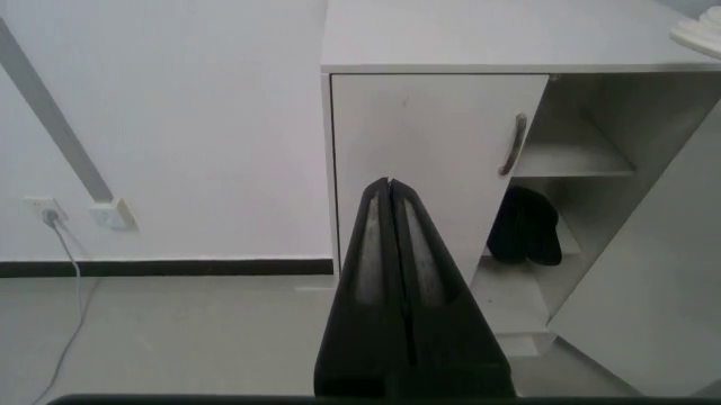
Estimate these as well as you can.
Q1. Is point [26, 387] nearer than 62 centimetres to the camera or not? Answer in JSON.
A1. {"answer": false}

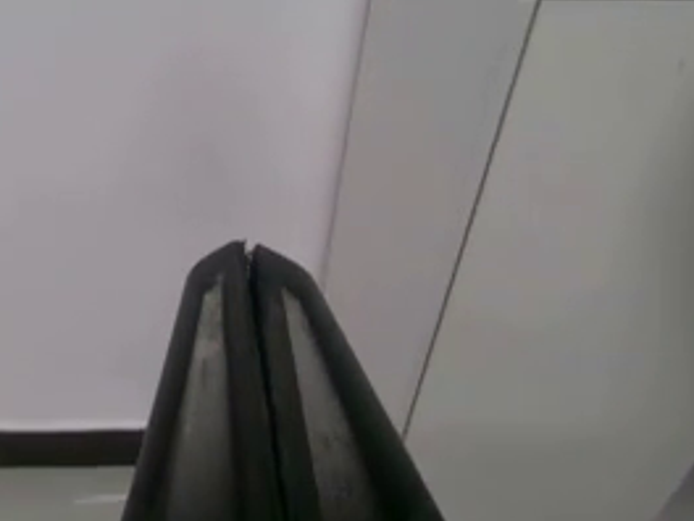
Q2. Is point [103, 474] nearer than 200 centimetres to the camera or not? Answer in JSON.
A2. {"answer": true}

